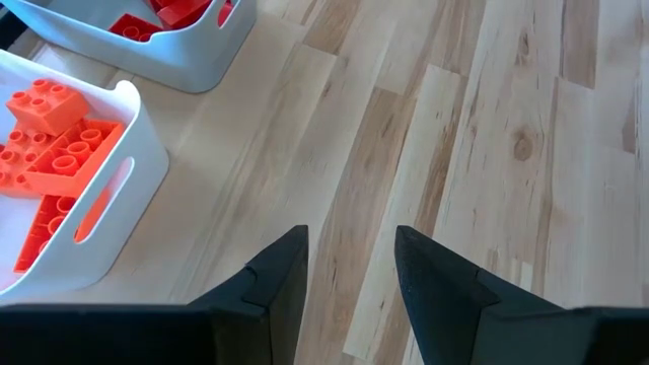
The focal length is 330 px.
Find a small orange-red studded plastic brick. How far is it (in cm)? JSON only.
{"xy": [48, 106], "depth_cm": 22.2}
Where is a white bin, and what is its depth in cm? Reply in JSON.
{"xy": [186, 56], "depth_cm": 24.1}
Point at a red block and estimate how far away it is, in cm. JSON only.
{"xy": [176, 19], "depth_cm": 28.3}
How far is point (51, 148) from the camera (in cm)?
22.3
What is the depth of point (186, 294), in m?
0.237
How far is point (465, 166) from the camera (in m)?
0.294
